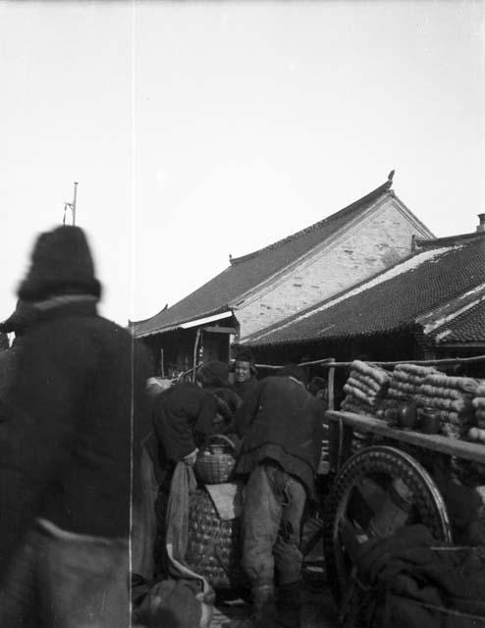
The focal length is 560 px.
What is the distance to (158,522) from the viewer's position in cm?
488

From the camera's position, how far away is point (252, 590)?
4074 millimetres

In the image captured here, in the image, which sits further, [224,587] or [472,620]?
[224,587]

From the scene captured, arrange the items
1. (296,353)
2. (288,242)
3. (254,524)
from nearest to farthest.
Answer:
(254,524)
(296,353)
(288,242)

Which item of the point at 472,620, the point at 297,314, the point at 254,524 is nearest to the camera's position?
the point at 472,620

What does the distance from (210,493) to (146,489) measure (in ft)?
1.76

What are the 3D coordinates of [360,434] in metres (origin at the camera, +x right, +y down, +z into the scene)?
(1.01, 1.03, 4.84)

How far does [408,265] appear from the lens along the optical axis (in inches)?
780

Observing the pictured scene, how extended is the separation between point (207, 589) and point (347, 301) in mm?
15119

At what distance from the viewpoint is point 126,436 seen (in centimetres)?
201

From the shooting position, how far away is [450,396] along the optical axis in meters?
3.85

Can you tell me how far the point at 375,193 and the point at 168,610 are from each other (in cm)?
2021

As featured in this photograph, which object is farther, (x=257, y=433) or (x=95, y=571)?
(x=257, y=433)

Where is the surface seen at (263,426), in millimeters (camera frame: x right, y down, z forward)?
(165, 876, 4402)

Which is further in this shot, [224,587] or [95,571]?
[224,587]

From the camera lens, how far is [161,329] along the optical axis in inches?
824

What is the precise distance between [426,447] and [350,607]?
1098 millimetres

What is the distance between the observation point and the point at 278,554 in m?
4.18

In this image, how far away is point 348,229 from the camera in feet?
69.9

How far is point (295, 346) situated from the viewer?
15.2 m

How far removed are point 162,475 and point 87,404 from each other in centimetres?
322

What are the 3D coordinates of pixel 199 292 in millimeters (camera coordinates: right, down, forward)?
(-2401, -1187, 31750)

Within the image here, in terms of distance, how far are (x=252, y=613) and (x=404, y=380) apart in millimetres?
2082
